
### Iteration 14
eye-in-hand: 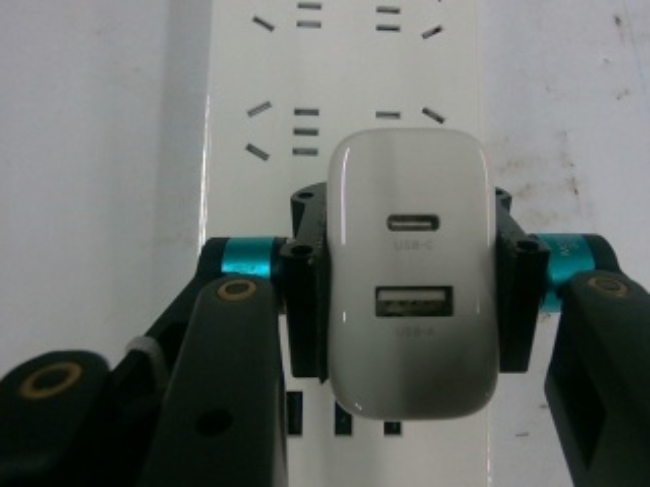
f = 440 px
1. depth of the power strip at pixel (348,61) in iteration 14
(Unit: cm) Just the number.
13.7
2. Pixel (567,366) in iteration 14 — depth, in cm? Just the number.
7.2

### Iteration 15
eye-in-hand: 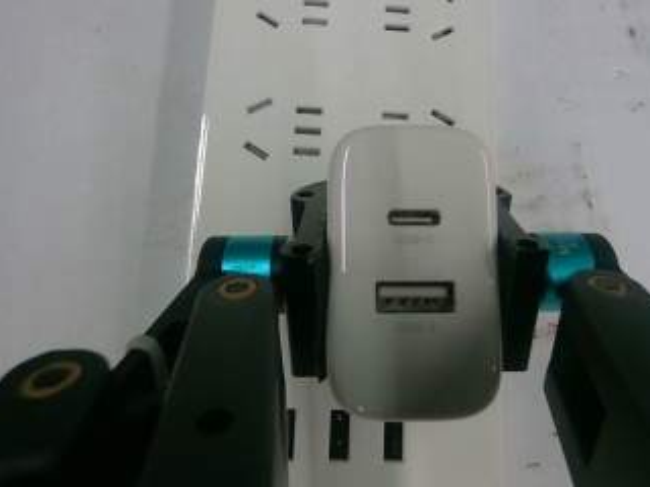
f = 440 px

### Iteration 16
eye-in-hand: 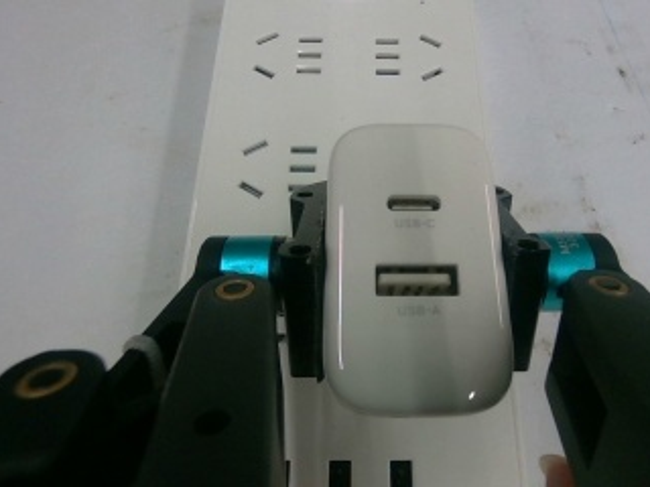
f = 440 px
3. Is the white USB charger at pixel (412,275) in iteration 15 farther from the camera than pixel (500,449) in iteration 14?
No
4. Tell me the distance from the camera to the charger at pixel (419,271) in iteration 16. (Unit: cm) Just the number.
8.6
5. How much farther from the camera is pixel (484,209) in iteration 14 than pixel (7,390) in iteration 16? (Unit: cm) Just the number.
3.1
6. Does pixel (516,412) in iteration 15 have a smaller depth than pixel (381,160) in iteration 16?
No
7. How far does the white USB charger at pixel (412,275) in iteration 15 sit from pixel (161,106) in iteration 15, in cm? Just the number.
12.0
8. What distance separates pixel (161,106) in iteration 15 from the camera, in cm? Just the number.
16.1
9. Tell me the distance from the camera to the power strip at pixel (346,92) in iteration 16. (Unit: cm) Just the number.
13.7
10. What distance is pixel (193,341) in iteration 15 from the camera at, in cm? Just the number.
6.5
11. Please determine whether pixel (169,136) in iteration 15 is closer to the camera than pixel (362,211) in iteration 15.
No
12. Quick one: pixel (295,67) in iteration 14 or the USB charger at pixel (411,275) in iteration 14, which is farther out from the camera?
pixel (295,67) in iteration 14
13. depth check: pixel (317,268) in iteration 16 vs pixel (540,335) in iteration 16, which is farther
pixel (540,335) in iteration 16
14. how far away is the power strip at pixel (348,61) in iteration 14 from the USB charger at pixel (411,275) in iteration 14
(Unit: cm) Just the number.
8.1
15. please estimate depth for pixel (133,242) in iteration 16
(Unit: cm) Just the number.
15.6
